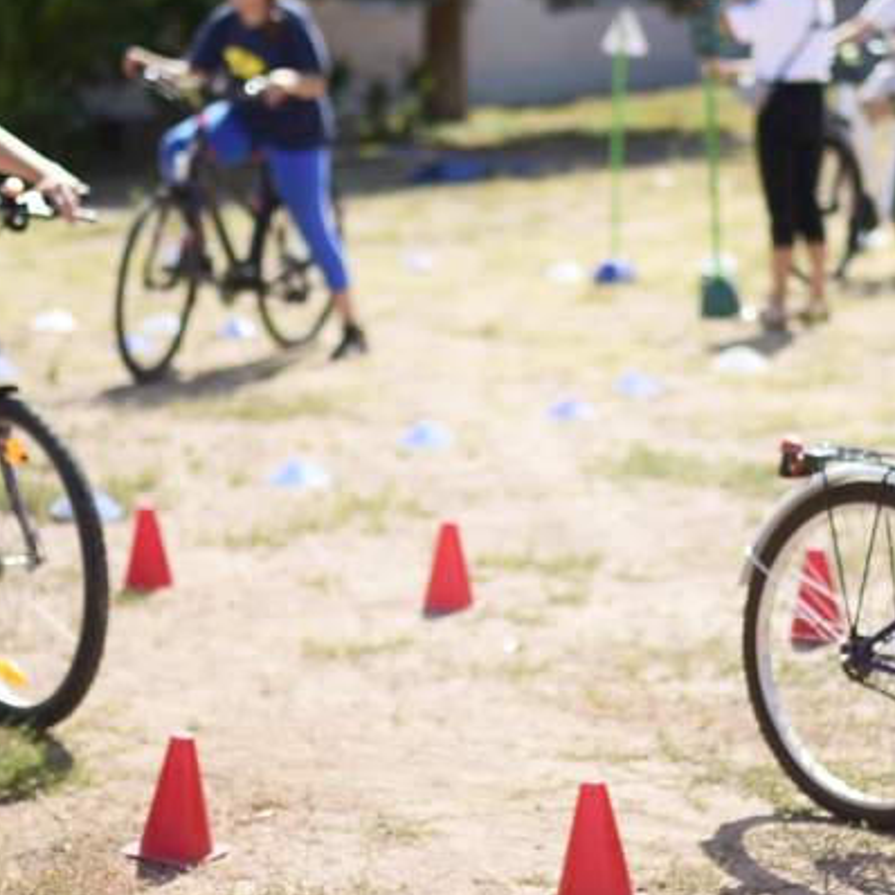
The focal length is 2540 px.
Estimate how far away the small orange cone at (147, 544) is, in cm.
806.2
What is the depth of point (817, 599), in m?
5.938
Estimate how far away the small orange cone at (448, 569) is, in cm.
782.4
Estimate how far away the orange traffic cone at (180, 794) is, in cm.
551.2
